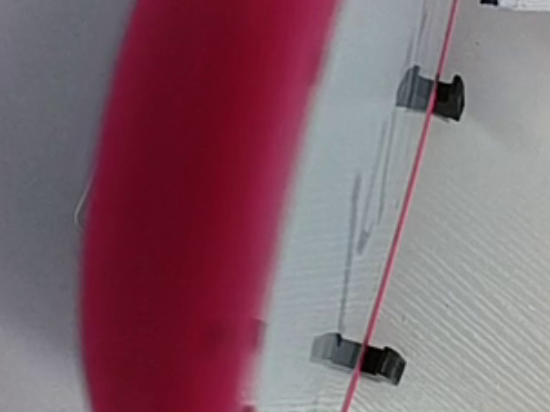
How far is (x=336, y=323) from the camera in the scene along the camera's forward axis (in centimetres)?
30.4

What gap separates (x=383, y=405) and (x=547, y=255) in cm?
13.8

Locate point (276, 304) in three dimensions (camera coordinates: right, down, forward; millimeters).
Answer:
(1, 46, 291)

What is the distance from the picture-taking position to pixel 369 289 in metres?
0.314

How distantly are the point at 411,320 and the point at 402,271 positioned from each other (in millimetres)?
27

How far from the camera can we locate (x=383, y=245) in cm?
32.3

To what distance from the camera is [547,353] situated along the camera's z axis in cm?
32.9

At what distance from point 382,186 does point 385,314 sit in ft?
0.229

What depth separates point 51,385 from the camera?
0.264 metres

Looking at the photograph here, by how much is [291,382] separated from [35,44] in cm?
21.8

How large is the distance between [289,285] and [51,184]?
0.412ft

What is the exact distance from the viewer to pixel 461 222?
1.113 ft

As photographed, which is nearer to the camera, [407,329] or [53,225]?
[53,225]

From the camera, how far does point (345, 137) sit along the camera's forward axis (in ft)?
1.058

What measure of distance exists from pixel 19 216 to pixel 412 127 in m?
0.219

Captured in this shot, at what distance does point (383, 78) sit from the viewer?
0.345 metres

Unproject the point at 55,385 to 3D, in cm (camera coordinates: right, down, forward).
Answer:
(-10.0, 8.4, 26.4)

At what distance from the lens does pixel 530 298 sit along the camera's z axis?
336 mm

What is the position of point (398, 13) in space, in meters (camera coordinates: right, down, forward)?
(0.076, -0.117, 0.361)

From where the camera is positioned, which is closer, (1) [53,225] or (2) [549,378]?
(1) [53,225]
